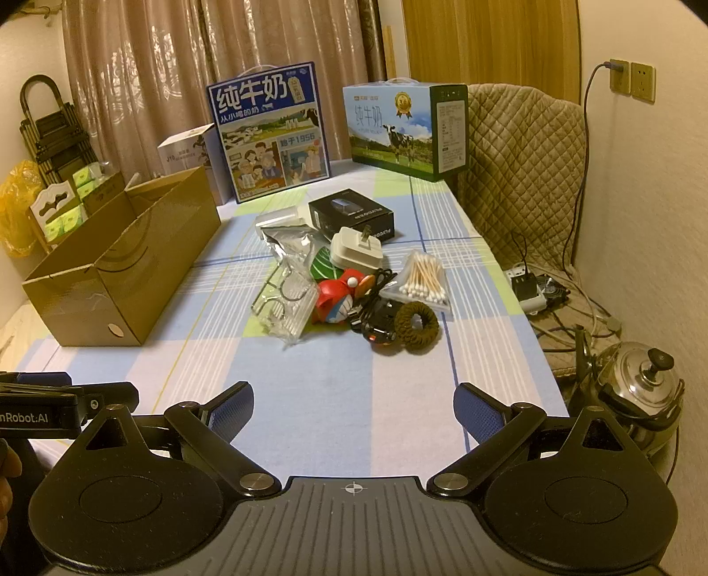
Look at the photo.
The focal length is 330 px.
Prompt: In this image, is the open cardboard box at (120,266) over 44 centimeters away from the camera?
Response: Nope

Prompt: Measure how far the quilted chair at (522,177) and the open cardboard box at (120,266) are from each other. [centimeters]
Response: 90.4 centimeters

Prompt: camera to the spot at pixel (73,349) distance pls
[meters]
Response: 0.377 meters

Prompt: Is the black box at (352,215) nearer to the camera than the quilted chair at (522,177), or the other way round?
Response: The black box

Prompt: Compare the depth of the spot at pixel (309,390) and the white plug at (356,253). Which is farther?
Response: The white plug at (356,253)

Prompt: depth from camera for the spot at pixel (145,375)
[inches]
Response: 12.9 inches

